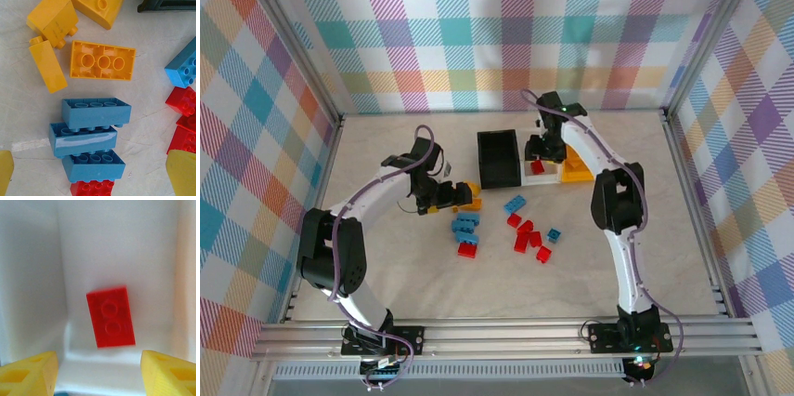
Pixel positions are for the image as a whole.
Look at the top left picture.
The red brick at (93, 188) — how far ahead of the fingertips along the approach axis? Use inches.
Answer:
2.1
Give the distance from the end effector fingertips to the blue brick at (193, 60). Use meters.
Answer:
0.174
